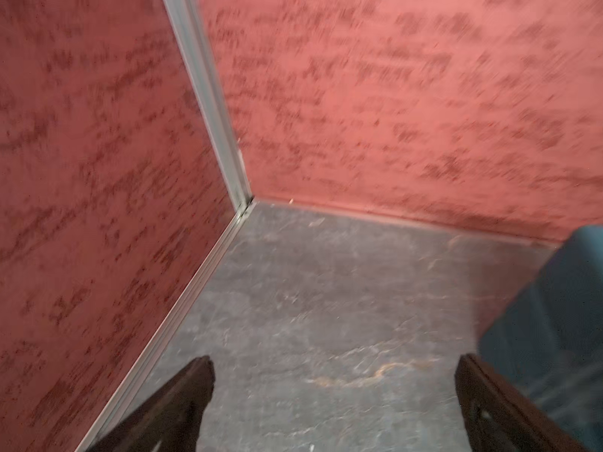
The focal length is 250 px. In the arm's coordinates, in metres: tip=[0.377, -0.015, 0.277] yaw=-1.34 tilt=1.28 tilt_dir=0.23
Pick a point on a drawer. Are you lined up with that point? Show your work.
Drawer: at (601, 313)
Going straight down, the gripper lands: below the image
Error right in the image ≈ 0.197 m
Error up in the image ≈ 0.059 m
Image right, in the arm's axes = (cos(yaw), sin(yaw)) = (cos(-1.34), sin(-1.34)) = (0.229, -0.973)
Image up, in the arm's axes = (-sin(yaw), cos(yaw)) = (0.973, 0.229)
Move = error right × image right + error up × image up = 0.197 × (0.229, -0.973) + 0.059 × (0.973, 0.229) = (0.103, -0.178) m
Goal = tip + move = (0.377, -0.015) + (0.103, -0.178) = (0.480, -0.193) m
Length of the move = √(0.103² + (-0.178)²) = 0.206 m
Lined up (within 0.02 m)? 0.206 ≥ 0.02, so no
